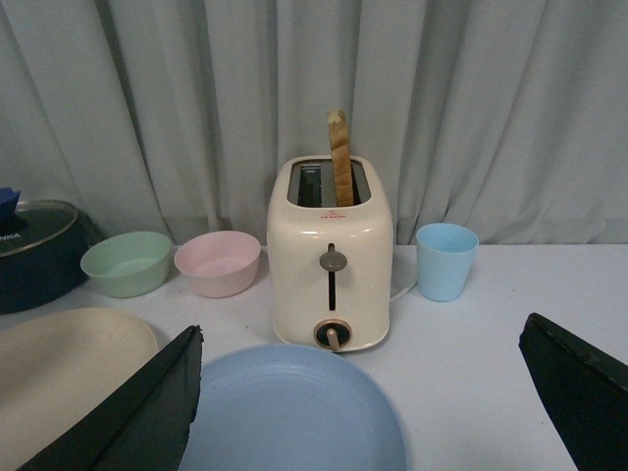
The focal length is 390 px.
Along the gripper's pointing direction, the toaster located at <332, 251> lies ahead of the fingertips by twenty-two centimetres.
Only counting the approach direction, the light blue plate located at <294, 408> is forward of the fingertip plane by sixteen centimetres.
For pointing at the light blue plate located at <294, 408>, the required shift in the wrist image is down.
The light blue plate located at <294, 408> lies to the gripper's left.
